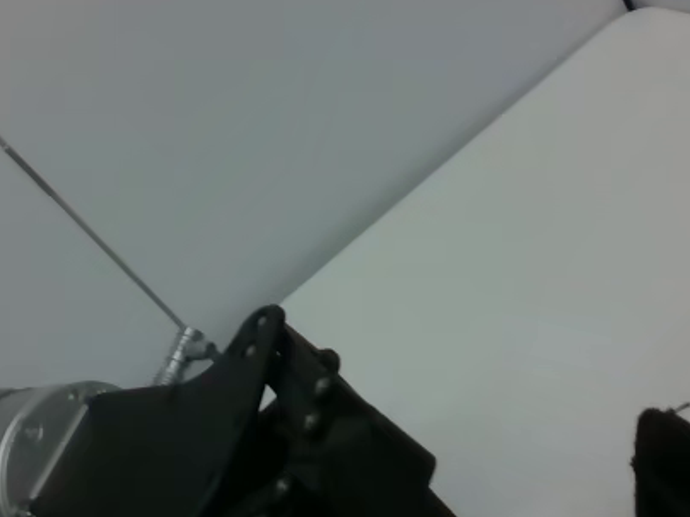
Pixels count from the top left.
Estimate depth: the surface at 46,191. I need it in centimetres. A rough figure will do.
69 cm.

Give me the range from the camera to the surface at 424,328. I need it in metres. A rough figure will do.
About 0.63 m.

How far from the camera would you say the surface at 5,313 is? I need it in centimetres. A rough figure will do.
Looks like 71 cm.

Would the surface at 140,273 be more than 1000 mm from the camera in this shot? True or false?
false

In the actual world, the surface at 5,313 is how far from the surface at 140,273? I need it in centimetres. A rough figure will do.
10 cm

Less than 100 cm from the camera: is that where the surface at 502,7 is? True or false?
true

